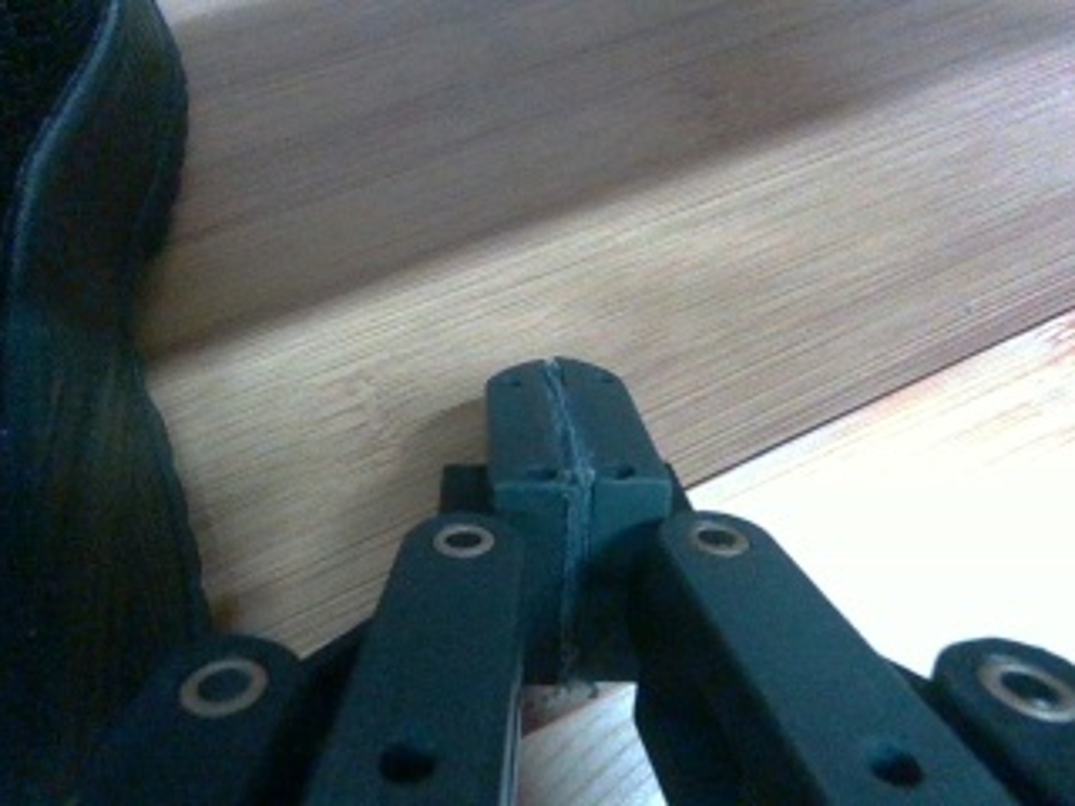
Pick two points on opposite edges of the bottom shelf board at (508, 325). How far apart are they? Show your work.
Physical size ≈ 15.7 cm
Edges: (146, 325), (1033, 325)
Size in the image = 1033 - 146 = 887 px
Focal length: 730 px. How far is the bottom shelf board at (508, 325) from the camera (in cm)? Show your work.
Depth = focal length × physical size / size in the image = 730 × 15.7 / 887 = 12.9 cm
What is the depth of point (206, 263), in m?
0.138
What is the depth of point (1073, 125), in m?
0.148
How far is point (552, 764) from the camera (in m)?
0.089
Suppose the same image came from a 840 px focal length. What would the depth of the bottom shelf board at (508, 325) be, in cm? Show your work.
Depth = focal length × physical size / size in the image = 840 × 15.7 / 887 = 14.9 cm
